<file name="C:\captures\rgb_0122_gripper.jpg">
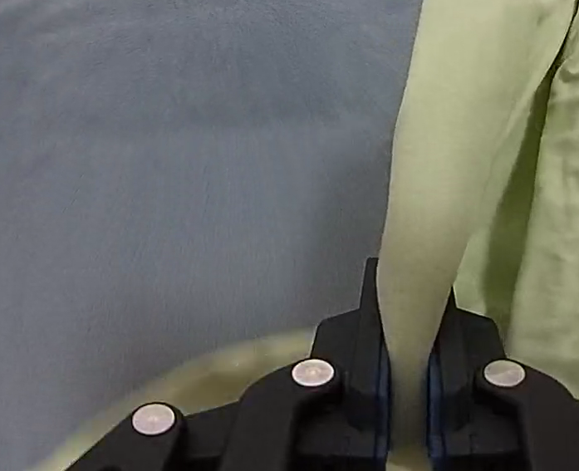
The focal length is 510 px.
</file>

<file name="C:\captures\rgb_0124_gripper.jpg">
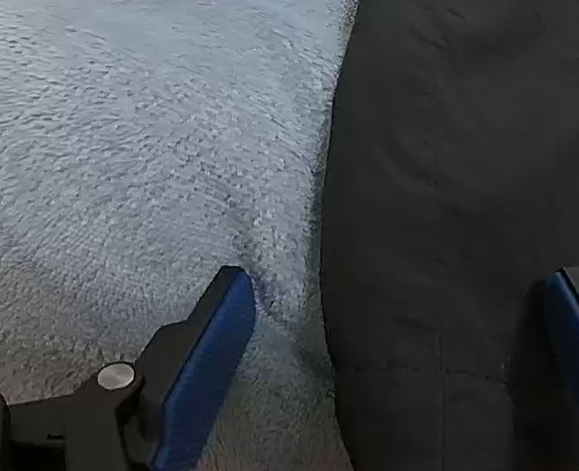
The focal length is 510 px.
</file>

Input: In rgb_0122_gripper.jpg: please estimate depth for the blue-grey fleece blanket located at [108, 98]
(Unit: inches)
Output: around 11.2 inches
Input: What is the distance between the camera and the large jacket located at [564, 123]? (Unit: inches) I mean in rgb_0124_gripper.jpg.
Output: around 5.6 inches
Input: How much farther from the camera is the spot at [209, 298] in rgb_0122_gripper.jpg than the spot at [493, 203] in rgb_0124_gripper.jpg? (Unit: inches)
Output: 4.5 inches
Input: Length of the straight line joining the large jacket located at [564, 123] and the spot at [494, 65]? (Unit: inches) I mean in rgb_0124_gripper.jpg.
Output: around 1.2 inches
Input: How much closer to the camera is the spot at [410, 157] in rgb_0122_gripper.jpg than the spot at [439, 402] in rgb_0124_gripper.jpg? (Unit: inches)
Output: 0.8 inches
